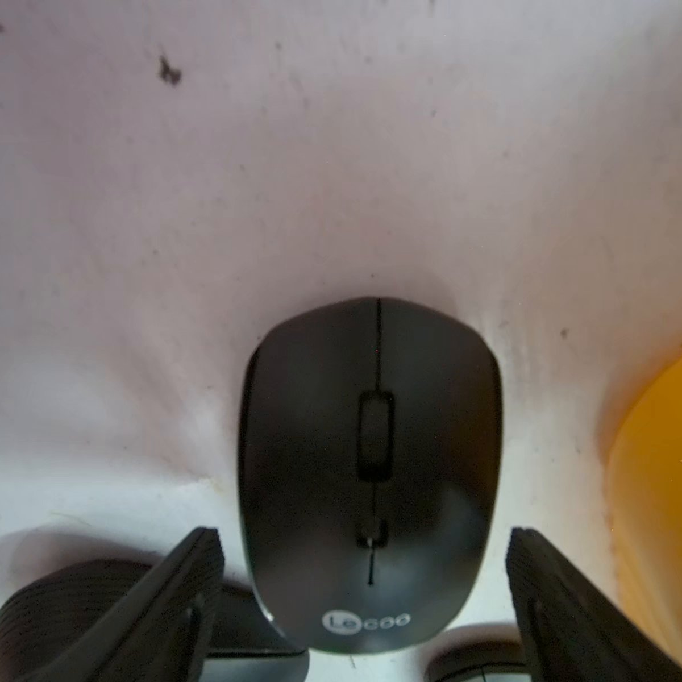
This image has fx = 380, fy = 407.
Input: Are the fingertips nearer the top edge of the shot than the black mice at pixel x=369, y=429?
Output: no
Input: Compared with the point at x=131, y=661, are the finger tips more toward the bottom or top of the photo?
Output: top
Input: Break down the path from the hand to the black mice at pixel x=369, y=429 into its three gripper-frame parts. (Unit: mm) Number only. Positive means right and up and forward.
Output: (+2, +38, -2)
